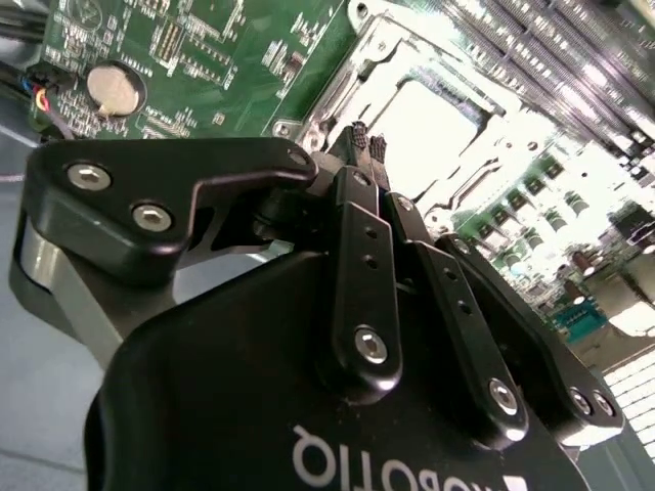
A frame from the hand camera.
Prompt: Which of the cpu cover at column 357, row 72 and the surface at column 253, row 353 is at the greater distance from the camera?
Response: I think the cpu cover at column 357, row 72.

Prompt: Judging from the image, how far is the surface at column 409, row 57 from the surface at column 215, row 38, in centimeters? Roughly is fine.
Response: roughly 7cm

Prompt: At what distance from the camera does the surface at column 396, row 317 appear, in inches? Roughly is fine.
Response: I'd estimate 3in.

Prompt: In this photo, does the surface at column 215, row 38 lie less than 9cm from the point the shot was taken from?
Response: no

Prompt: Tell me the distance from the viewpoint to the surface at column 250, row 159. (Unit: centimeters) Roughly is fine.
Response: Around 11cm.

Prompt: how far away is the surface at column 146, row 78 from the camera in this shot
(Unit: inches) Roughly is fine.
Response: Close to 6in.

